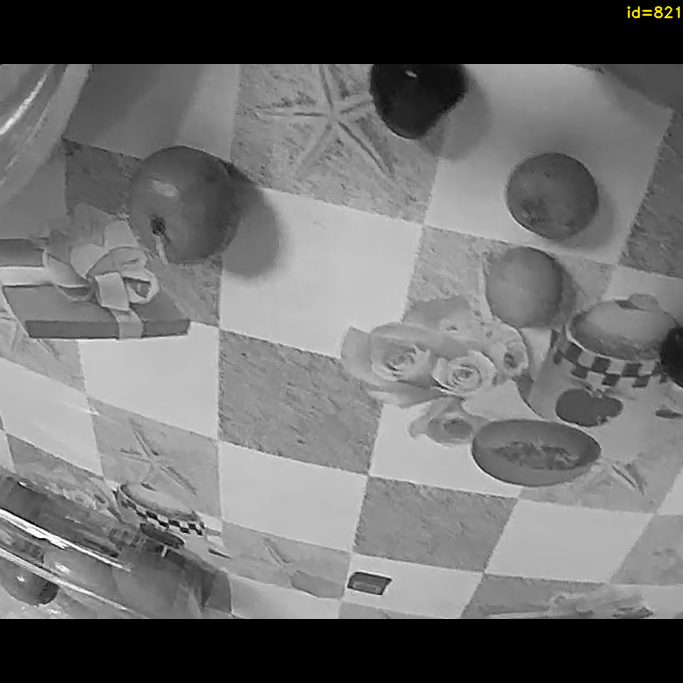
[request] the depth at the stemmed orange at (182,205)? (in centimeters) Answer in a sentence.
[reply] Looking through the camera, the stemmed orange at (182,205) is about 18.3 centimeters away.
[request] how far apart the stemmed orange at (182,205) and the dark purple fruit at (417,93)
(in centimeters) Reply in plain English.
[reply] Straight-line distance, the stemmed orange at (182,205) to the dark purple fruit at (417,93): 7.7 centimeters.
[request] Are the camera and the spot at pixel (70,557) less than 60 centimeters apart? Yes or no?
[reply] Yes
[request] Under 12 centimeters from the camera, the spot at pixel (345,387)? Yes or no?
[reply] No
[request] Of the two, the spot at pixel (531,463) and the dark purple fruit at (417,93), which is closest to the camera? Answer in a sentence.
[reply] Of the spot at pixel (531,463) and the dark purple fruit at (417,93), nearest the camera position is the dark purple fruit at (417,93).
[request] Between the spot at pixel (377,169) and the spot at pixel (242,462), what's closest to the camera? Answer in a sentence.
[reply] Between the spot at pixel (377,169) and the spot at pixel (242,462), the one that comes first in depth is the spot at pixel (377,169).
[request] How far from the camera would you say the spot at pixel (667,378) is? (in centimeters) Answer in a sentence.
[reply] The spot at pixel (667,378) has a depth from the camera of 20.2 centimeters.
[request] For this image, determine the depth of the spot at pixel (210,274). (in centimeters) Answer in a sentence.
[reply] The distance from the camera to the spot at pixel (210,274) is 23.0 centimeters.
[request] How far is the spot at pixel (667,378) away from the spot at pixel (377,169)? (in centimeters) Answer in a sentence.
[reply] Between the spot at pixel (667,378) and the spot at pixel (377,169), the distance is 12.4 centimeters.
